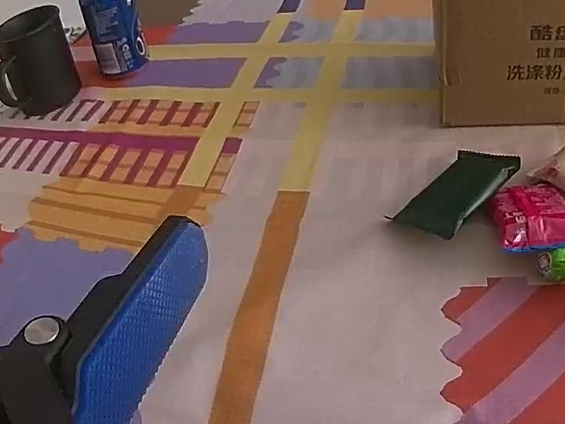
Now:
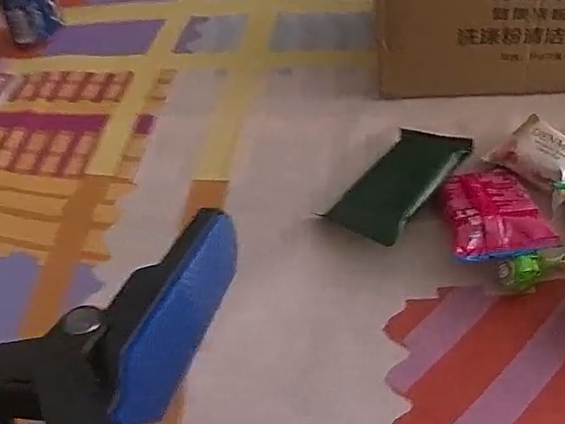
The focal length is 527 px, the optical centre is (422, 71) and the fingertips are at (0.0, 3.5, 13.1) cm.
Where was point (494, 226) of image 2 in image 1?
[536, 225]
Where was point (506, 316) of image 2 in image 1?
[545, 301]
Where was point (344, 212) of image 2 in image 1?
[410, 216]
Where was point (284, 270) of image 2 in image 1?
[356, 263]
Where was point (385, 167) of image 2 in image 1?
[445, 181]
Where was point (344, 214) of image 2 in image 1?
[409, 217]
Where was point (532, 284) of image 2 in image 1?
out of view
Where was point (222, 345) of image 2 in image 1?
[298, 322]
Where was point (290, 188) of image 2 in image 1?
[363, 198]
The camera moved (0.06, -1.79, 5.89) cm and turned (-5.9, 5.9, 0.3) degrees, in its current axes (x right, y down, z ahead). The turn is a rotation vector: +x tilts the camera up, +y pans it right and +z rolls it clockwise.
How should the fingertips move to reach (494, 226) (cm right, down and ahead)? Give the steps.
In image 1: (536, 225)
Lens distortion: small
Corrected for the turn = (536, 225) rotated by (5.9, -5.9, -0.3) degrees = (479, 165)
Parallax in y = 165 − 226 = -61 px
Pixels from centre = 165 − 71 = 94 px
Depth = (focal length × move down − pixels from centre × move ahead) ÷ parallax = (527 × (-1.79) − 94 × 5.89) ÷ (-61) = (-943.33 − 553.66) ÷ (-61) = -1496.99 ÷ (-61) = 24.5 cm
Right of the camera ≈ 3.5 cm
Down from the camera ≈ 7.6 cm
Offset = (right, down, depth) − fingertips = (3.5, 7.6, 24.5) − (0.0, 3.5, 13.1) = (3.5, 4.1, 11.4) cm
Between the fingers? no
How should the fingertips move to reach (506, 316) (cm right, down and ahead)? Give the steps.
In image 1: (545, 301)
Lens distortion: significant, but it mostly cancels in the depth
Corrected for the turn = (545, 301) rotated by (5.9, -5.9, -0.3) degrees = (486, 235)
Parallax in y = 235 − 316 = -81 px
Pixels from centre = 235 − 71 = 164 px
Depth = (focal length × move down − pixels from centre × move ahead) ÷ parallax = (527 × (-1.79) − 164 × 5.89) ÷ (-81) = (-943.33 − 965.96) ÷ (-81) = -1909.29 ÷ (-81) = 23.6 cm
Right of the camera ≈ 4.1 cm
Down from the camera ≈ 12.0 cm
Offset = (right, down, depth) − fingertips = (4.1, 12.0, 23.6) − (0.0, 3.5, 13.1) = (4.1, 8.5, 10.5) cm
Between the fingers? no
